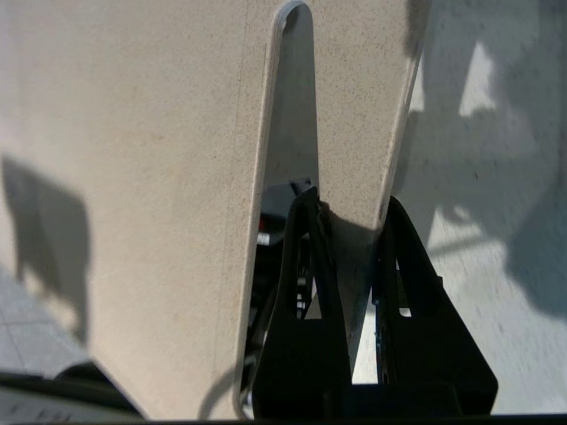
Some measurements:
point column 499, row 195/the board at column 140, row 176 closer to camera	board at column 140, row 176
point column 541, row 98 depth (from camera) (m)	0.217
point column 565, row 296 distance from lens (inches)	9.9
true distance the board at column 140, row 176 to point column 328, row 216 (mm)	99
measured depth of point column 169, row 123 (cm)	15.8
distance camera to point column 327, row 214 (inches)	4.5
